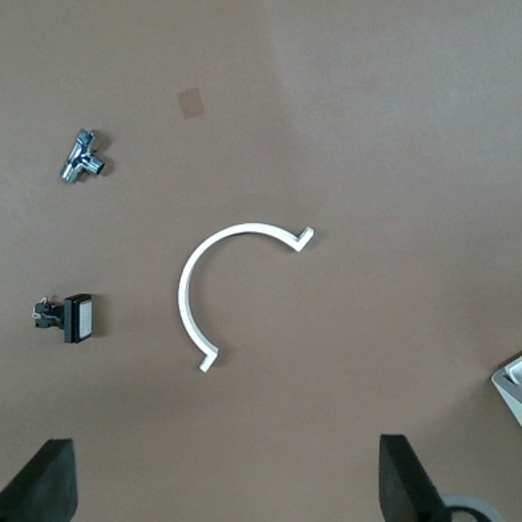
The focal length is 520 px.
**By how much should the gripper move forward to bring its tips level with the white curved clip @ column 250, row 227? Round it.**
around 41 cm

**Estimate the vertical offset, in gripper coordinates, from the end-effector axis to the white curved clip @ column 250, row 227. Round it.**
up: 5 cm

